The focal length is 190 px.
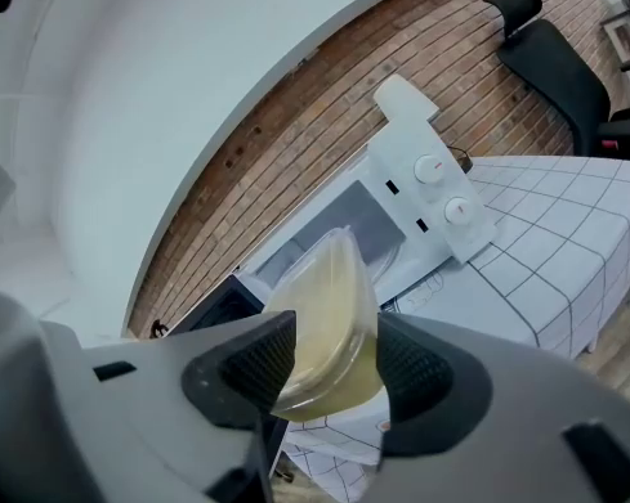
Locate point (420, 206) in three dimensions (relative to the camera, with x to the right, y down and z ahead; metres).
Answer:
(0.146, -0.060, 0.240)

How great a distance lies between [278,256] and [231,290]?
181mm

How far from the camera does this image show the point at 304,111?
0.61 metres

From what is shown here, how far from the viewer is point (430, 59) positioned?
430 millimetres

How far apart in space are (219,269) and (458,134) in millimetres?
1254

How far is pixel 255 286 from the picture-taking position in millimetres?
387

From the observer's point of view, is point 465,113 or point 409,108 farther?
point 465,113

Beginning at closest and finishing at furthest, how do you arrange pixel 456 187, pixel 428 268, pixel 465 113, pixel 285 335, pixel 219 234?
pixel 285 335 < pixel 456 187 < pixel 428 268 < pixel 465 113 < pixel 219 234

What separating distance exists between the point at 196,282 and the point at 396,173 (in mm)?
1217

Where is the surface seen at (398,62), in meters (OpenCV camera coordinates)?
(0.296, -0.679, 0.465)

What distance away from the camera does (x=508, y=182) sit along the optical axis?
0.935ft

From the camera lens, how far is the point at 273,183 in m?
0.75

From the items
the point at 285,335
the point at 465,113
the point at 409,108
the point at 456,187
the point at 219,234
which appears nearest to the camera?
the point at 285,335

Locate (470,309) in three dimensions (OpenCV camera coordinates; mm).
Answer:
(205, 85, 215)

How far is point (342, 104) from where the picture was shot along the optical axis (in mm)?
578

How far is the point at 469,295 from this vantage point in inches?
9.04

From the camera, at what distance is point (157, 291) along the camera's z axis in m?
1.24

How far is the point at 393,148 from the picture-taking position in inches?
8.41

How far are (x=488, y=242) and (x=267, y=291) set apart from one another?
0.42 metres

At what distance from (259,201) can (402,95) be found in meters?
0.66

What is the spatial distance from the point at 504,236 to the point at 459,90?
0.65 metres

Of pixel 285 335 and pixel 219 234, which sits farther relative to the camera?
pixel 219 234
